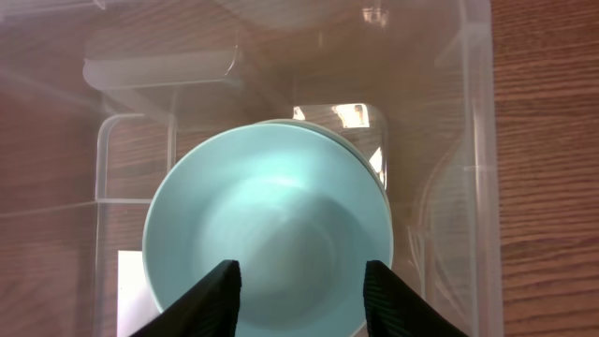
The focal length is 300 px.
Is the spot at pixel (80, 150) further back in the scene than the spot at pixel (326, 161)? Answer yes or no.
=> yes
the depth at the spot at pixel (329, 227) in cm? Number only.
=> 16.1
What's the depth of the spot at pixel (258, 145) in this frame in cm? Number only.
=> 16.5
how far away is the spot at pixel (372, 132) from the camera in this shot
Use cm. Number only.
=> 22.8
Does the spot at pixel (125, 120) lie farther from the camera than the spot at pixel (314, 155)? Answer yes or no.
=> yes
Straight-line distance, the spot at pixel (314, 155) to the spot at pixel (329, 227) in cm? Number only.
=> 3.9
Please compute the straight-line distance between the spot at pixel (125, 120) and the spot at pixel (80, 150). Use cm. Number only.
=> 5.5
